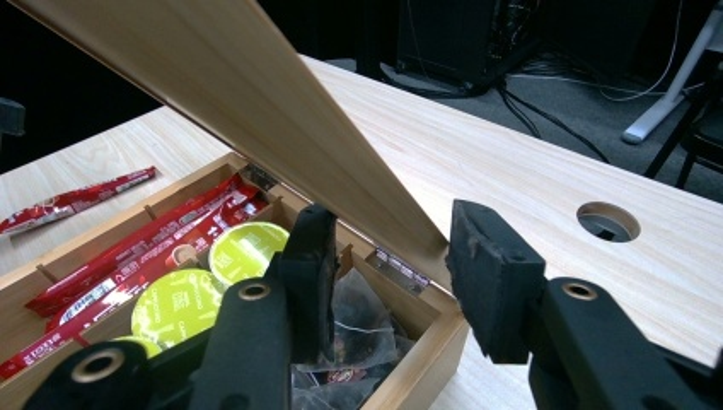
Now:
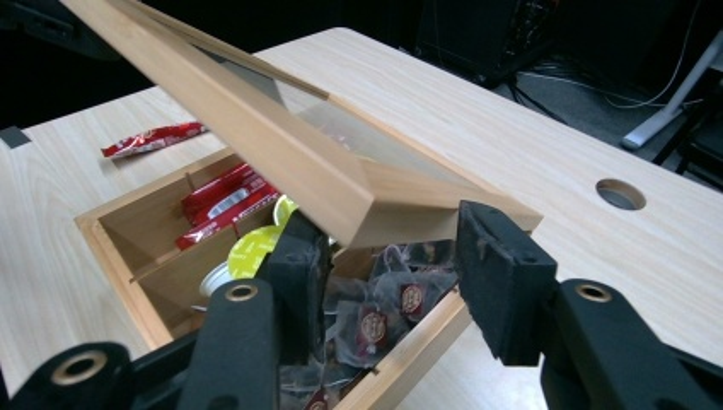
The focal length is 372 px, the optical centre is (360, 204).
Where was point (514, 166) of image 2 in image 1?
[477, 198]
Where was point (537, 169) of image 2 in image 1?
[506, 199]
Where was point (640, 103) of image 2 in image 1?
[638, 93]
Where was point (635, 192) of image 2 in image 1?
[626, 216]
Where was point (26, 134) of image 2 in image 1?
out of view
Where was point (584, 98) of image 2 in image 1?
[578, 94]
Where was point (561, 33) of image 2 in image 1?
[547, 30]
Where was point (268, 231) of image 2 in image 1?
hidden
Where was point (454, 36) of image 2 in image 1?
[435, 46]
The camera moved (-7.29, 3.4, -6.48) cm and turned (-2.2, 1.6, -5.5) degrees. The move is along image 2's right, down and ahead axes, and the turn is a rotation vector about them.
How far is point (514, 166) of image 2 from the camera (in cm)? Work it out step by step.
In image 1: (477, 198)
Lens distortion: small
With the camera's turn undone = (477, 198) rotated by (2.2, -1.6, 5.5) degrees = (466, 194)
Parallax in x = 466 − 514 = -48 px
Pixels from centre = 466 − 360 = 106 px
Depth = (focal length × move right − pixels from centre × move ahead) / parallax = (372 × (-7.29) − 106 × (-6.48)) / (-48) = (-2711.88 − (-686.88)) / (-48) = -2025 / (-48) = 42.2 cm
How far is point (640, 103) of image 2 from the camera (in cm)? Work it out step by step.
In image 1: (638, 93)
Lens distortion: small
With the camera's turn undone = (638, 93) rotated by (2.2, -1.6, 5.5) degrees = (635, 106)
Parallax in x = 635 − 640 = -5 px, too small to triangulate
Depth by eye ≈ 174.5 cm
